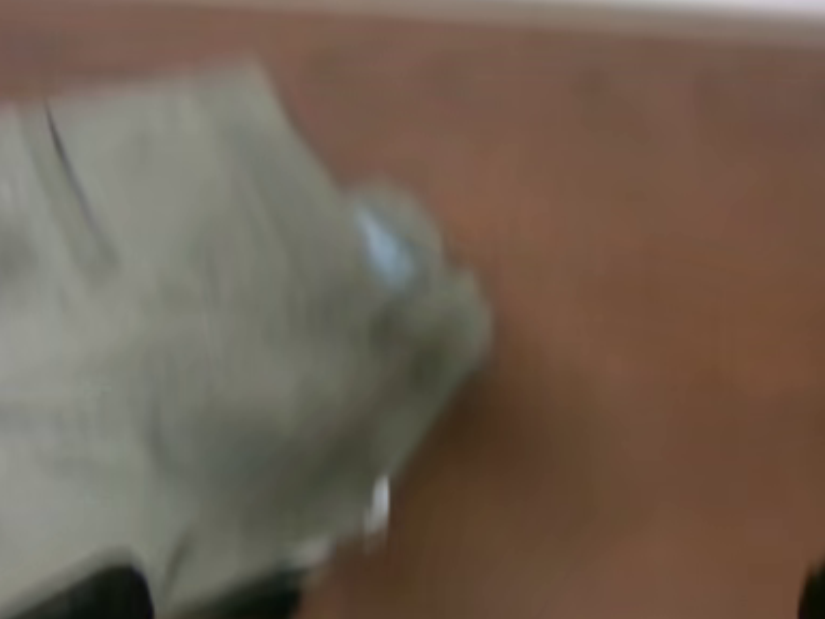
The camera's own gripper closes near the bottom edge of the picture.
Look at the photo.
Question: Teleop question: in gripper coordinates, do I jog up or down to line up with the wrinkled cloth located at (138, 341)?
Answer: down

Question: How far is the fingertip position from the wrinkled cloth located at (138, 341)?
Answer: 20.1cm

